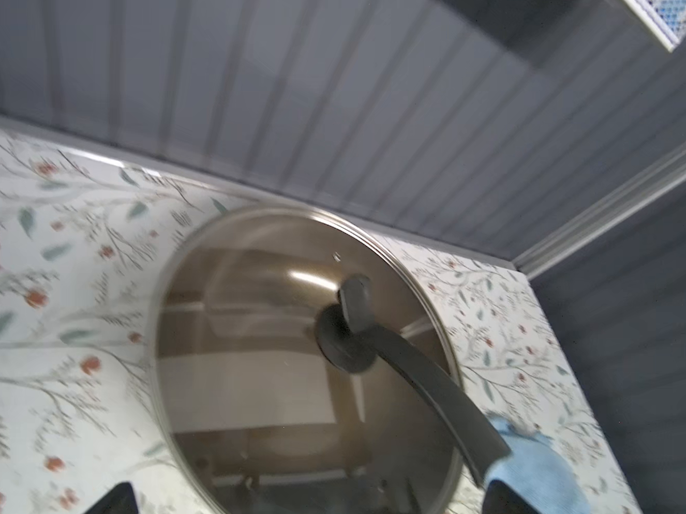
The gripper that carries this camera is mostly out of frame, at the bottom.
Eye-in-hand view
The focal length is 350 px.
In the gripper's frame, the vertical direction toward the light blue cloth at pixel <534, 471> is down.
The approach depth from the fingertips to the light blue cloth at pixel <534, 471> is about 21.8 cm.
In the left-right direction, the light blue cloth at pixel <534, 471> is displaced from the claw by 26.7 cm to the right.
